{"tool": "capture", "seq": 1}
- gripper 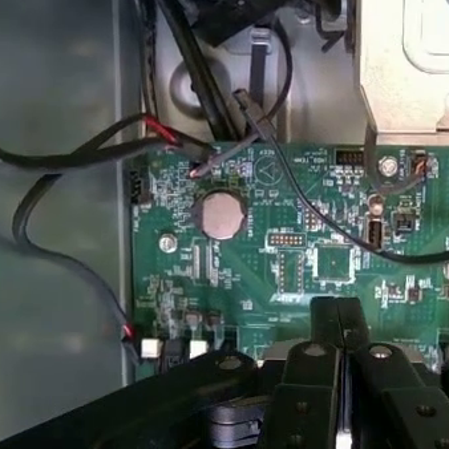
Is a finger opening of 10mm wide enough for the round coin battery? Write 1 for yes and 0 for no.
0
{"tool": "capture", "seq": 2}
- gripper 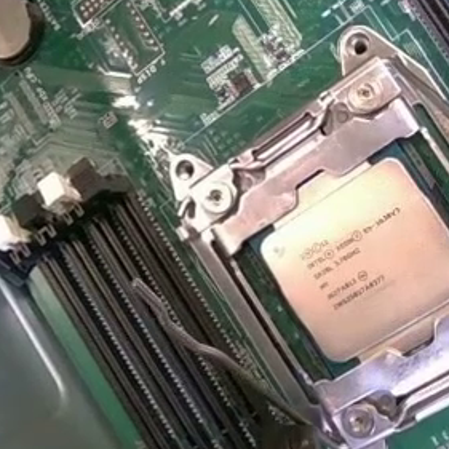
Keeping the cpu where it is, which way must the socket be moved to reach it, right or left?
right
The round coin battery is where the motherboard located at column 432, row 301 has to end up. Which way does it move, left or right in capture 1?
left
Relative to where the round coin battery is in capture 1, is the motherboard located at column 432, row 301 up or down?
down
